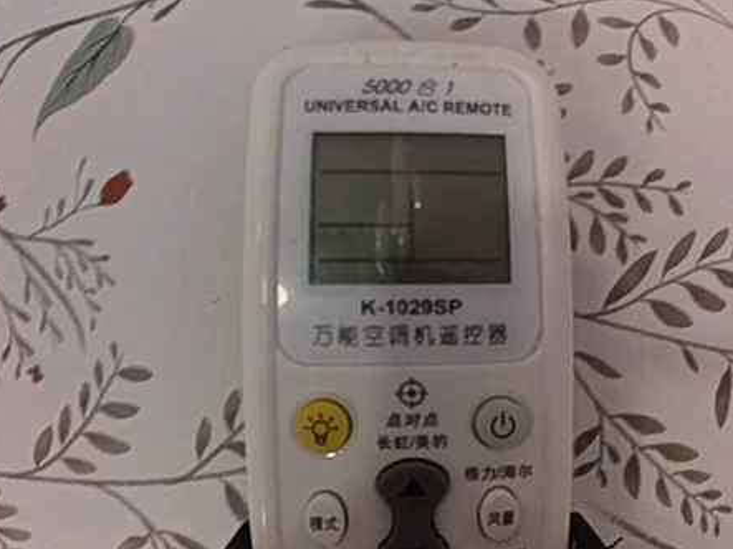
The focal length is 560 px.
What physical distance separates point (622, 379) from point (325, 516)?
0.062 meters

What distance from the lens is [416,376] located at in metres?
0.078

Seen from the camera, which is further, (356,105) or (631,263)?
(631,263)

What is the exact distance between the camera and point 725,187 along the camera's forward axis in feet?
0.332

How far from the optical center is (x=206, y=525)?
0.104 metres

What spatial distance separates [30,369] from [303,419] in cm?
7.3

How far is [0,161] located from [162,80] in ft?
0.150

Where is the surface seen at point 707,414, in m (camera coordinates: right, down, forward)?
(0.069, 0.029, 0.098)

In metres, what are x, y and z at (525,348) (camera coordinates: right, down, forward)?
(0.023, 0.011, 0.078)

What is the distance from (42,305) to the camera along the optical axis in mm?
110

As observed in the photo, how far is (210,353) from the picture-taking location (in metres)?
0.106

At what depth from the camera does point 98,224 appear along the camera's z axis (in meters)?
0.110

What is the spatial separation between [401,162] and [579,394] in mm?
57

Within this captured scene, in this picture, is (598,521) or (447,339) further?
(598,521)

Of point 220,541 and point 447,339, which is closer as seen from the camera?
point 447,339

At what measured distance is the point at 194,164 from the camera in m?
0.109

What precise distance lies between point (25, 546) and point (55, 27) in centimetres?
12.4

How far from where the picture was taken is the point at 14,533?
10.7 centimetres

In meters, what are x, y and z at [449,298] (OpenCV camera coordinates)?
(0.012, 0.003, 0.079)

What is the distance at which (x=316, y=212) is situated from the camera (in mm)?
80

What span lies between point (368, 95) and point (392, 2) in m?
0.041
